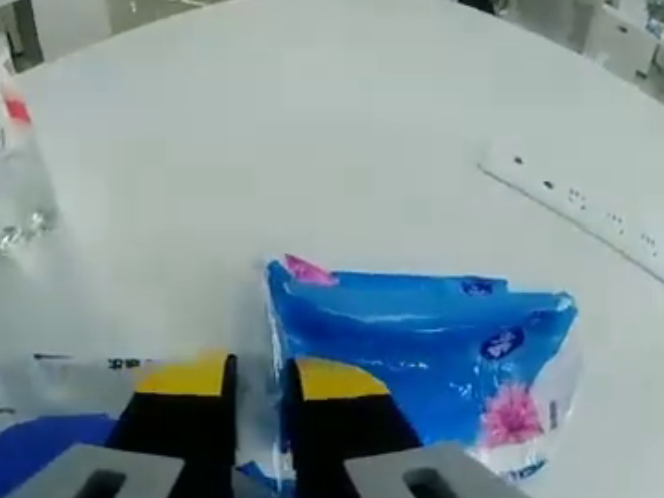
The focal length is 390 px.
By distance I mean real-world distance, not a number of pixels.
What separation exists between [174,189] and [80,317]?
10.2 cm

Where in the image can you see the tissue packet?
[431, 354]

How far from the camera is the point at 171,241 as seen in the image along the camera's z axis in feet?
0.660

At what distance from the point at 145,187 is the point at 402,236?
16.2cm

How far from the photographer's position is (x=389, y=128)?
1.001 ft

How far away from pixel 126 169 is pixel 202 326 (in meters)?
0.133

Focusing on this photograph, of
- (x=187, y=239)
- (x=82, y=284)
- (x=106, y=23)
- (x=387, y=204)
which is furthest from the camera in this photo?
(x=106, y=23)

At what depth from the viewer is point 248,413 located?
0.490ft

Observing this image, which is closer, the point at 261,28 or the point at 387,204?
the point at 387,204

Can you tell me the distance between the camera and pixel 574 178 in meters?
0.302

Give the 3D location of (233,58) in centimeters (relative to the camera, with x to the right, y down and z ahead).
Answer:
(-9.8, -19.8, 36.2)

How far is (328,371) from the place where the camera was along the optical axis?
10.4 centimetres

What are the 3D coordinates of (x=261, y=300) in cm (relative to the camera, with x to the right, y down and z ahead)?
(-3.3, 2.6, 18.7)

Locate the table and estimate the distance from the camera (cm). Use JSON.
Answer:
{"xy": [274, 123], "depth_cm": 29.1}

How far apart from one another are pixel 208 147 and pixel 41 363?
185 millimetres

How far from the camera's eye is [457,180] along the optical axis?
27.3 centimetres

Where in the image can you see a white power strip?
(598, 230)

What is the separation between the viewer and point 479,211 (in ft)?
0.832

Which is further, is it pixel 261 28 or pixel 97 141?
pixel 261 28

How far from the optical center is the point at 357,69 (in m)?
0.376
